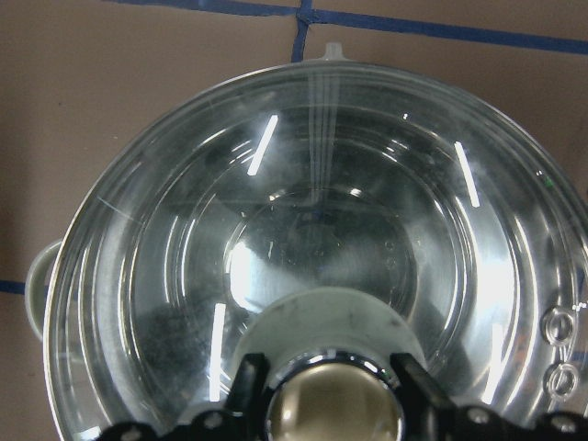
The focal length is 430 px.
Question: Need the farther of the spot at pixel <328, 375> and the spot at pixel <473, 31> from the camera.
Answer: The spot at pixel <473, 31>.

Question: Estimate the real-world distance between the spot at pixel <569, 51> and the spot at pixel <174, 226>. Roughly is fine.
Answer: Approximately 0.31 m.

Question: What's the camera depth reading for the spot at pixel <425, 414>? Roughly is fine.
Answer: Approximately 0.12 m.

